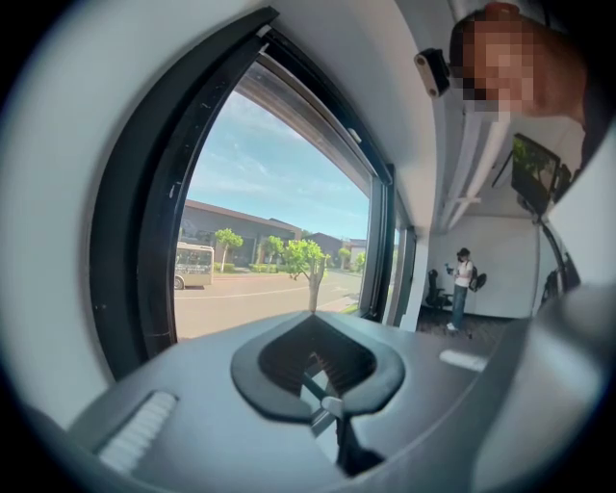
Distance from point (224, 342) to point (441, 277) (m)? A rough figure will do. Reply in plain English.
Roughly 3.18 metres.

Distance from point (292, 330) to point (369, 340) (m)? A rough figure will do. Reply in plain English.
Roughly 0.04 metres.

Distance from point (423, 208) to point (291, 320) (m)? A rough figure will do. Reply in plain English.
Roughly 1.54 metres.

